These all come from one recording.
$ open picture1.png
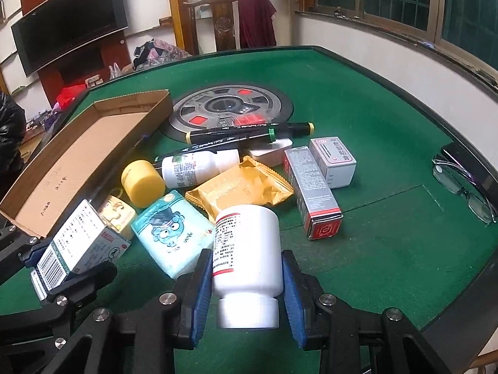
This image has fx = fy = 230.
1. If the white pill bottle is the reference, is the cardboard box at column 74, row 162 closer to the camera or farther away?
Farther
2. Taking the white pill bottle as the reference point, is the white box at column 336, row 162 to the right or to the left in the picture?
Right
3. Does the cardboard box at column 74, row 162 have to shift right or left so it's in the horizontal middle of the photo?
Right
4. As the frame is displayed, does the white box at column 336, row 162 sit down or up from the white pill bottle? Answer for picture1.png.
Up
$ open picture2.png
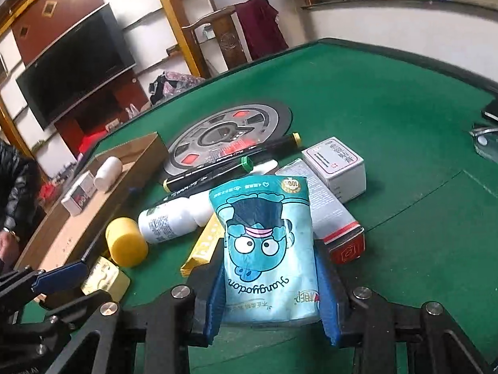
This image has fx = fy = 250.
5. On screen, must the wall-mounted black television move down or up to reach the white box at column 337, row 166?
Down
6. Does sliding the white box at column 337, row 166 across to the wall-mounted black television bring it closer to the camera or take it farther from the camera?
Farther
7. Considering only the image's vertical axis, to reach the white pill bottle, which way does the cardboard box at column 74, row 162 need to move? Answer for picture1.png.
Down
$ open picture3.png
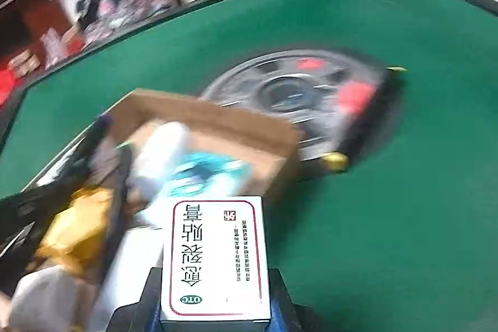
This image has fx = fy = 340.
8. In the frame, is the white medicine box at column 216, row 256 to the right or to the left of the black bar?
Left
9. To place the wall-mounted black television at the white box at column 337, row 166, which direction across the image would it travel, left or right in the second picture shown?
Right
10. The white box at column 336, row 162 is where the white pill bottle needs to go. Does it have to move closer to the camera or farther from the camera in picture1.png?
Farther
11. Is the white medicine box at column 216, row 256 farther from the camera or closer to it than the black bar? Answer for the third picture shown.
Closer
